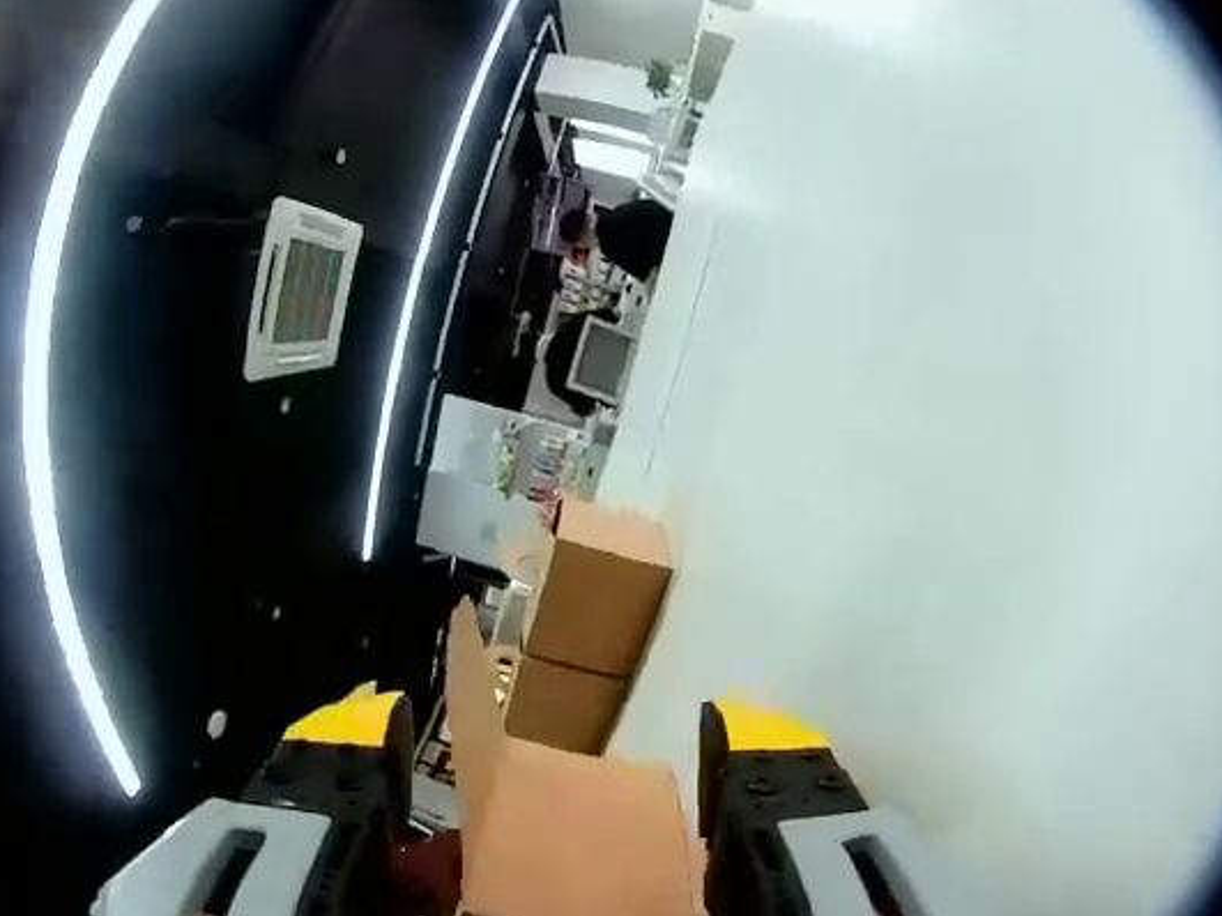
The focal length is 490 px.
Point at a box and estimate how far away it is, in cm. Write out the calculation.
Position in the image: (606, 571)
Endpoints: (540, 570), (659, 608)
Apparent size = sqrt((659 - 540)^2 + (608 - 570)^2) = 125 px
Physical size ≈ 8.4 cm
Distance from the camera = focal length * physical size / apparent size = 490 * 8.4 / 125 = 32.9 cm
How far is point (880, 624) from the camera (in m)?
0.11
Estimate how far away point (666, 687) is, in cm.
27.8
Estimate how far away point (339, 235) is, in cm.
225.7
